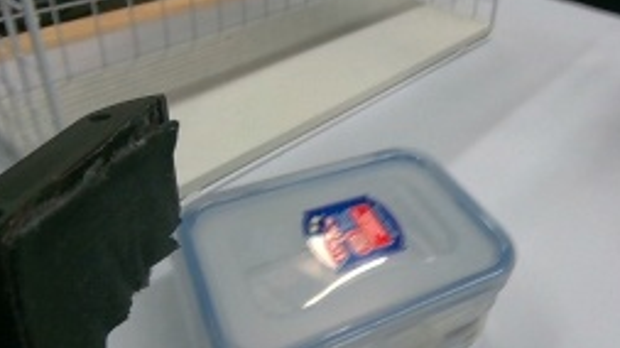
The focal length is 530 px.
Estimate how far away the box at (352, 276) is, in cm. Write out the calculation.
True size ≈ 11.9 cm
Edges: (200, 314), (509, 238)
Size in the image = sqrt((509 - 200)^2 + (314 - 238)^2) = 318 px
Distance from the camera = focal length * true size / size in the image = 530 * 11.9 / 318 = 19.8 cm
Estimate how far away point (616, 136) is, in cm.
38.9
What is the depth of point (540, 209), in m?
0.314
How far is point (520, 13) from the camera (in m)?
0.598
